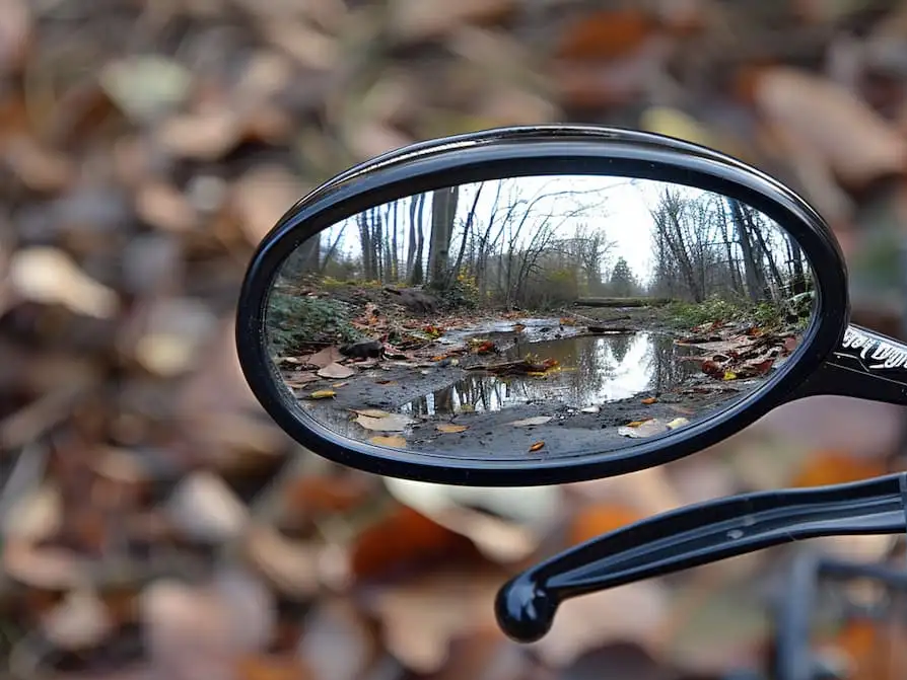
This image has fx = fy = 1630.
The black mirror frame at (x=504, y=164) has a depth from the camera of 315 mm.
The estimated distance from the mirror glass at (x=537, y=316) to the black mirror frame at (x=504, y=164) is 35 mm.
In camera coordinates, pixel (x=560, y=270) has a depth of 329 mm.
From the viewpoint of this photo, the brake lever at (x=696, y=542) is 357 mm away.
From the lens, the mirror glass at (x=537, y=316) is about 333 mm away.
